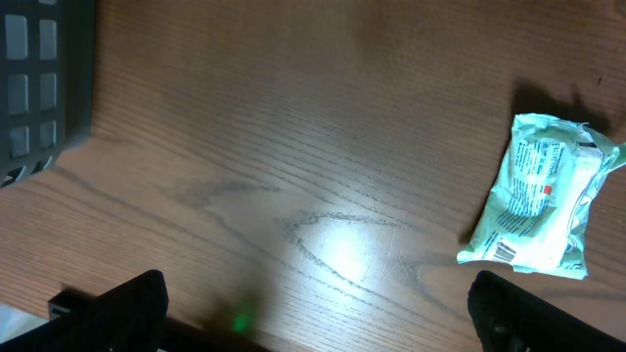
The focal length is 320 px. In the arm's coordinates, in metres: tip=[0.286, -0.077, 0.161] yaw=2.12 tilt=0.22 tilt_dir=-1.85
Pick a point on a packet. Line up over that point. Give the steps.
Packet: at (561, 156)
Where the gripper would land: (346, 156)
Offset right in the picture ≈ 0.139 m
Offset up in the picture ≈ 0.016 m
Picture right, in the arm's axes = (cos(yaw), sin(yaw)) = (cos(2.12), sin(2.12)) = (-0.522, 0.853)
Picture up, in the arm's axes = (-sin(yaw), cos(yaw)) = (-0.853, -0.522)
Move = offset right × picture right + offset up × picture up = 0.139 × (-0.522, 0.853) + 0.016 × (-0.853, -0.522) = (-0.086, 0.110) m
New position = tip + move = (0.286, -0.077) + (-0.086, 0.110) = (0.200, 0.033) m
Length of the move = √((-0.086)² + 0.110²) = 0.140 m
Lined up before moving (within 0.02 m)? 0.140 ≥ 0.02, so no
